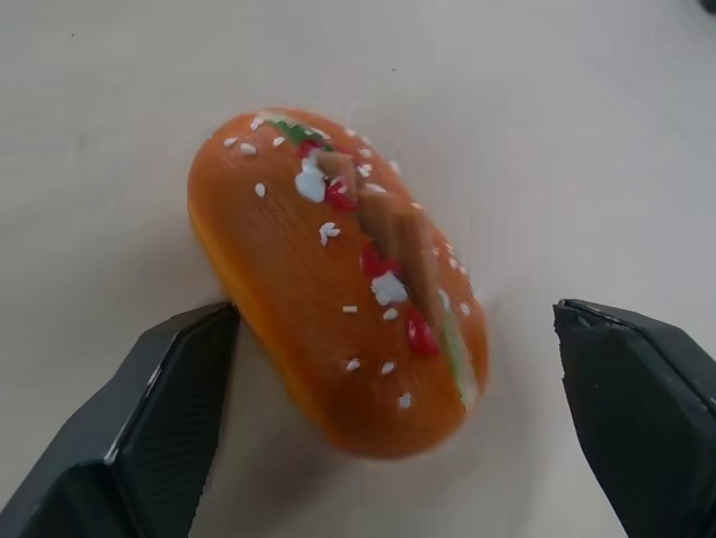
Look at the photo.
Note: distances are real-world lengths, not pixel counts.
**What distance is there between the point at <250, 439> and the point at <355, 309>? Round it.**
4 centimeters

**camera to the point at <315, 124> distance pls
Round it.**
10 centimeters

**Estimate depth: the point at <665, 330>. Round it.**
7 centimeters

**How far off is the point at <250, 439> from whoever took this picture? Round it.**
9 centimeters

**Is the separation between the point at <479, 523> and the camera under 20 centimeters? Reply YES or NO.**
YES

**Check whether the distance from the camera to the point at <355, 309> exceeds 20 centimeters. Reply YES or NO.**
NO

